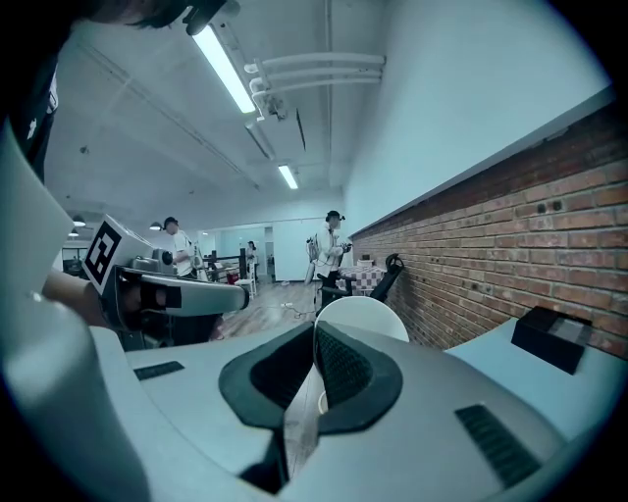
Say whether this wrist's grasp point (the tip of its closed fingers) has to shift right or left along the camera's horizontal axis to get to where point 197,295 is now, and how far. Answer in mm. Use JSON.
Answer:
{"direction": "left", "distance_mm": 94}

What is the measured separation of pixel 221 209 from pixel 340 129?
4768mm

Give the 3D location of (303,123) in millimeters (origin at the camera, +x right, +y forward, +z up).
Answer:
(-219, 2078, 2169)

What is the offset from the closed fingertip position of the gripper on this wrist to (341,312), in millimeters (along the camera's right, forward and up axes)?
(30, 19, -4)

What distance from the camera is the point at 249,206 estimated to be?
4.80 meters

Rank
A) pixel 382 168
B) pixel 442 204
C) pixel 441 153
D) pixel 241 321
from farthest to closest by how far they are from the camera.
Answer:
pixel 241 321, pixel 382 168, pixel 442 204, pixel 441 153

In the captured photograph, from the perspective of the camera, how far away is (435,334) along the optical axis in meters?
0.86

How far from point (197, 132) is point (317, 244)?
121.45 inches

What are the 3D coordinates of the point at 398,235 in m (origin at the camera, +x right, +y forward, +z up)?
(0.923, 1.527, 0.151)

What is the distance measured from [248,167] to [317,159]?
6.067 ft

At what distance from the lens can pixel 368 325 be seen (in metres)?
0.12

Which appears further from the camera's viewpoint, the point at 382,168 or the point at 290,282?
the point at 290,282

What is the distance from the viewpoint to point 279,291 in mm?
3835

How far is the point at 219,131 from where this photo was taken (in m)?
2.04

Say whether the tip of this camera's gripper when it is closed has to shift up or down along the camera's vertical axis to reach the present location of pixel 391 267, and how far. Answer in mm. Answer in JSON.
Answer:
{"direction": "down", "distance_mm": 101}

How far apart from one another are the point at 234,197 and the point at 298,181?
2464 mm

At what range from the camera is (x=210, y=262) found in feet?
10.59

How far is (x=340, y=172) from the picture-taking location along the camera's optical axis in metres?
3.66

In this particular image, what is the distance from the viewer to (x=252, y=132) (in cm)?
169.5

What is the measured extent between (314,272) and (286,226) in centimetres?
297.8

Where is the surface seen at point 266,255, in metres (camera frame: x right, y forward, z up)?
(-1.759, 5.034, -0.218)

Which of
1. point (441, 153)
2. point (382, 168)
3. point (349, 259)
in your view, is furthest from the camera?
point (349, 259)

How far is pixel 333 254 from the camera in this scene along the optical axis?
2.06 m

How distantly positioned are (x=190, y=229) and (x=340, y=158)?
19.070 ft

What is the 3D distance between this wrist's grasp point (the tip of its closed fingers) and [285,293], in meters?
3.79

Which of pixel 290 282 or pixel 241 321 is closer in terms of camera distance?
pixel 241 321

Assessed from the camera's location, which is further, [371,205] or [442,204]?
[371,205]
